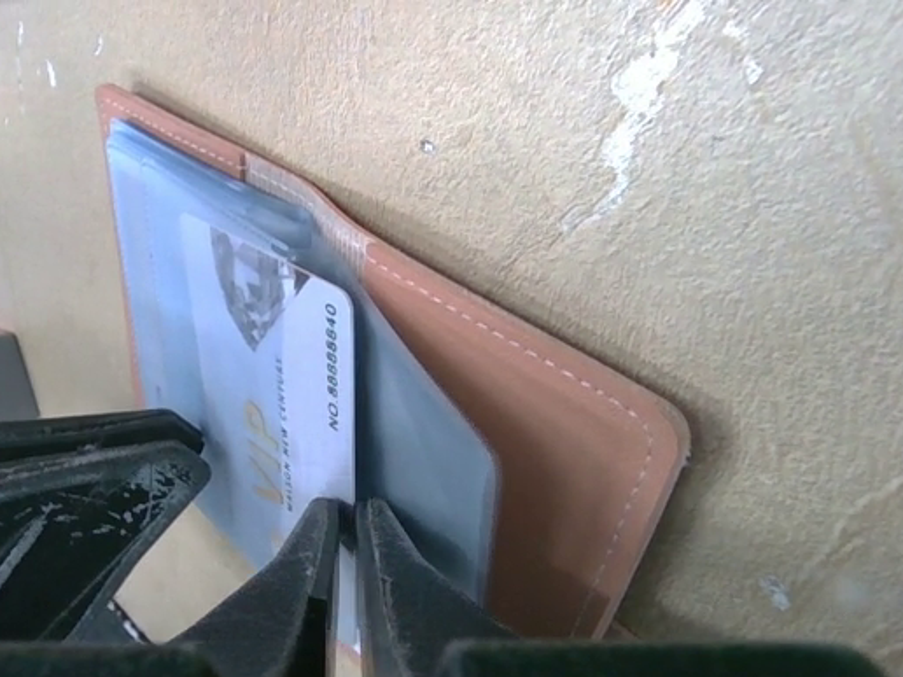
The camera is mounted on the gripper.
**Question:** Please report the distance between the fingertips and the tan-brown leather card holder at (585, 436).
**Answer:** about 57 millimetres

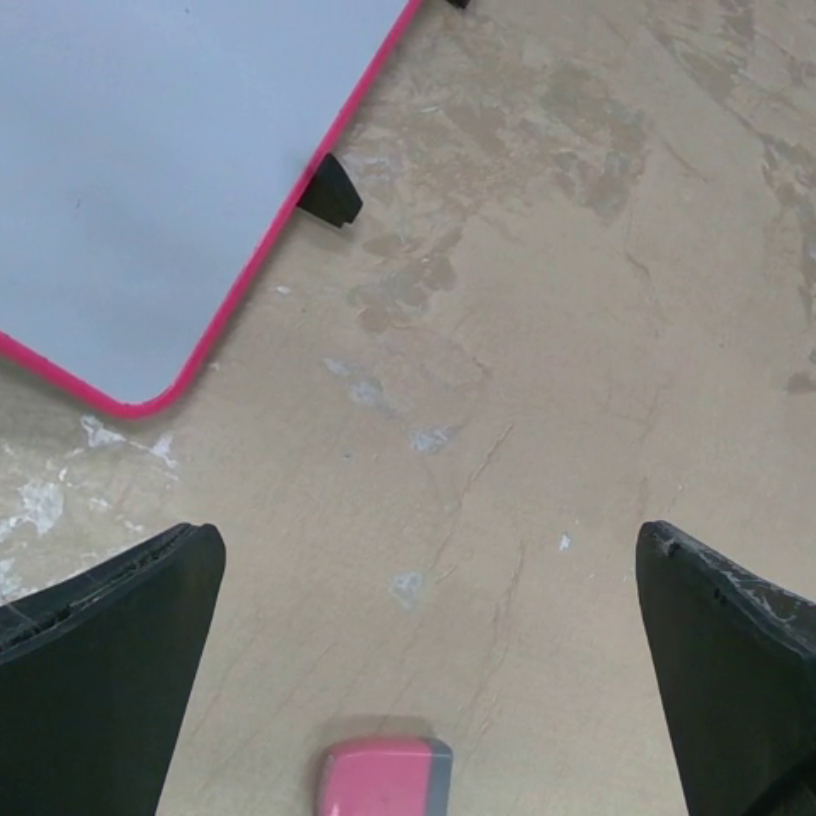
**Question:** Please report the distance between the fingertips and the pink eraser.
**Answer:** about 194 millimetres

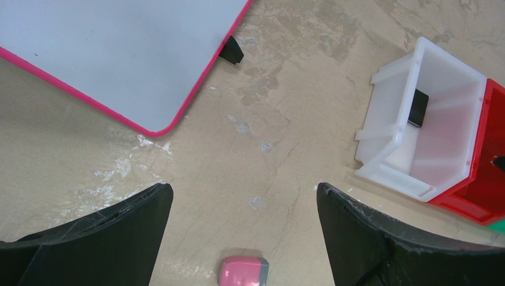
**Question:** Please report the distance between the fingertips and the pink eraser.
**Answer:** about 177 millimetres

